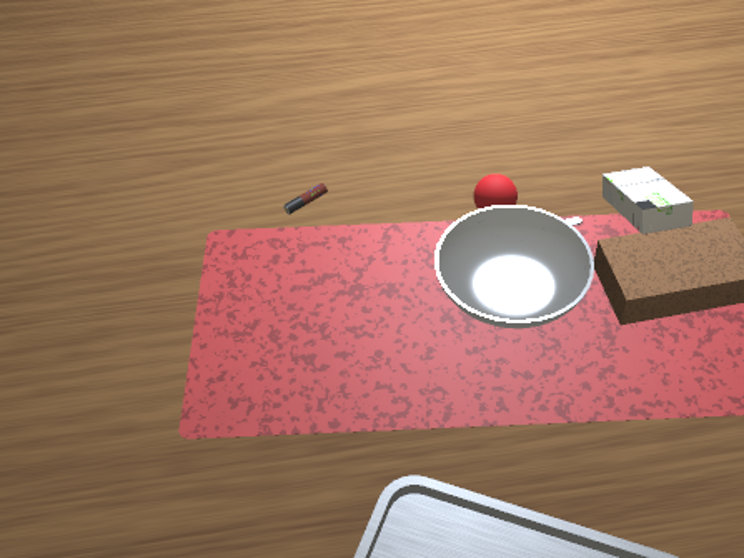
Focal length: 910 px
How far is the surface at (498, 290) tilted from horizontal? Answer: 0 deg
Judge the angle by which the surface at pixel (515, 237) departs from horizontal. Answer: 38 deg
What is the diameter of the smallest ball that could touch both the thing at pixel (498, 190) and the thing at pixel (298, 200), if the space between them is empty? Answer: 13.8 cm
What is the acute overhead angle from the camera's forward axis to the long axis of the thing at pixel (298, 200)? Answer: 54 deg
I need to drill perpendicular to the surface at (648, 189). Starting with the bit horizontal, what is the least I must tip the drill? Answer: 68 deg
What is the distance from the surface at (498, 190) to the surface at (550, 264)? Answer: 8.0 cm
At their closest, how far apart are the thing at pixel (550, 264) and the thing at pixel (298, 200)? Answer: 13.9 cm
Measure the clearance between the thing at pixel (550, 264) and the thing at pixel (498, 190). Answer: 1.0 cm
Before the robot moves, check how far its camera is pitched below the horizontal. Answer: 49 deg
